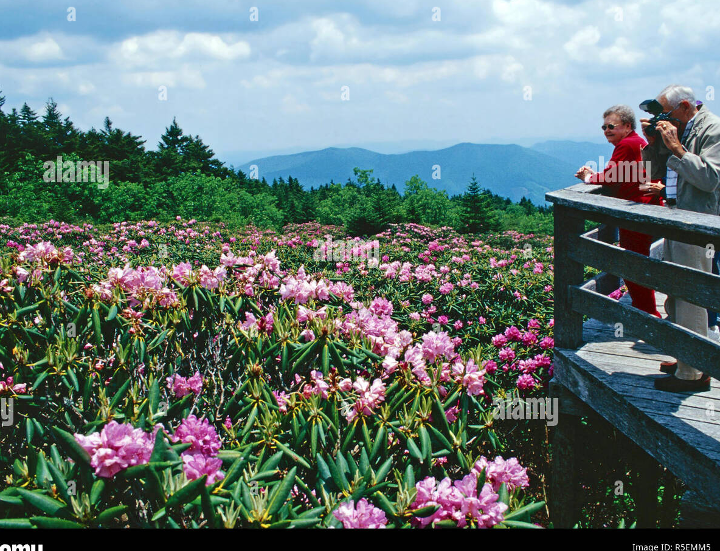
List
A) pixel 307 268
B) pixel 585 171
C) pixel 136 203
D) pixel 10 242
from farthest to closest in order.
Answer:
pixel 136 203, pixel 10 242, pixel 307 268, pixel 585 171

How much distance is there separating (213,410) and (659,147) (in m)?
3.20

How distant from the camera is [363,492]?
182 cm

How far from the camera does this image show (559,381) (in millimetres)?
3626

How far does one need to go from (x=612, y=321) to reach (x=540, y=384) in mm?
1144

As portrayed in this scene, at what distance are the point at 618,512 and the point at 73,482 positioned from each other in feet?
13.5

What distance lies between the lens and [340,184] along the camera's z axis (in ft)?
218

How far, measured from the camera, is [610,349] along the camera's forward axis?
3746mm

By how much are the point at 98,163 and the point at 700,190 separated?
4308 cm

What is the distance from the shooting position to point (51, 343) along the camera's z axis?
2.57 m

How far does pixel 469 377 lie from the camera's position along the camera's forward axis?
253cm

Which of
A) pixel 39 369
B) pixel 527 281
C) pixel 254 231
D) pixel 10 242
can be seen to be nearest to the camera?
pixel 39 369

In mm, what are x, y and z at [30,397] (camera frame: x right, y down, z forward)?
(-1465, 542, 2344)

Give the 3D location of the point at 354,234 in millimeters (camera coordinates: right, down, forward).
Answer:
(-226, -1709, 22580)

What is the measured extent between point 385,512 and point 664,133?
2.52 m

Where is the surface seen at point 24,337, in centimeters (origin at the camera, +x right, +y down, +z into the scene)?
(-168, 31, 265)

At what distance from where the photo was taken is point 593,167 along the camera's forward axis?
4193 millimetres

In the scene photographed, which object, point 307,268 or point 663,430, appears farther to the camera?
point 307,268

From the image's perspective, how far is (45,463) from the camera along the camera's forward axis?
1.70m

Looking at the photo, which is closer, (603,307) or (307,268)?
(603,307)

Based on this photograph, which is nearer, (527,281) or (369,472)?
(369,472)

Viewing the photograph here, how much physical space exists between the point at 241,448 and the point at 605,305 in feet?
7.69

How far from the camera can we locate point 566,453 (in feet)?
11.7
